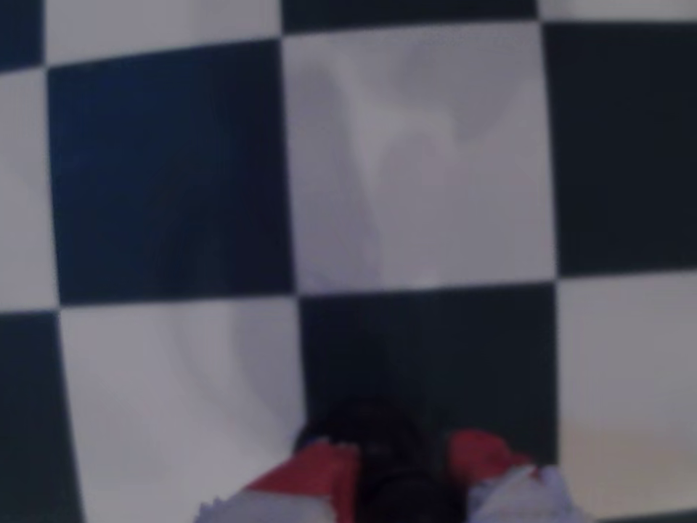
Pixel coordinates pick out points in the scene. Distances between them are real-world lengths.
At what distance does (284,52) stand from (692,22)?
2.35 inches

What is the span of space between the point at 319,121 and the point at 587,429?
0.192 ft

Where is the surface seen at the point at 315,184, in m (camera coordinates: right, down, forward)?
(-0.005, -0.011, 0.125)

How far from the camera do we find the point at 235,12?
123 mm

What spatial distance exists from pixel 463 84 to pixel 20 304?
73 mm

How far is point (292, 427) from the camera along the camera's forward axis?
12.8 centimetres

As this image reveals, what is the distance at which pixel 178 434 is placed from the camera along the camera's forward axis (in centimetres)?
12.9

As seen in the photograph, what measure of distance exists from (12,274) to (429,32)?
0.07m

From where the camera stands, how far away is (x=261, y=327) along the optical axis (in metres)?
0.13

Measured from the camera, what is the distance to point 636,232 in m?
0.12

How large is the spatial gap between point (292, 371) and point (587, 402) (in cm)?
4.3

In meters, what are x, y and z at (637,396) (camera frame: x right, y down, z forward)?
(0.042, 0.020, 0.124)

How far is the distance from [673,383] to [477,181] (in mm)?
42

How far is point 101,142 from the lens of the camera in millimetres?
126

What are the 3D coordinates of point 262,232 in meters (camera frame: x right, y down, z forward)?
(-0.012, -0.004, 0.126)

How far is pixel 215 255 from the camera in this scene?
0.13 metres

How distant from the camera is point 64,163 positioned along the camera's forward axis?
12.7 centimetres

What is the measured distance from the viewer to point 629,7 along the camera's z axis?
0.393 feet
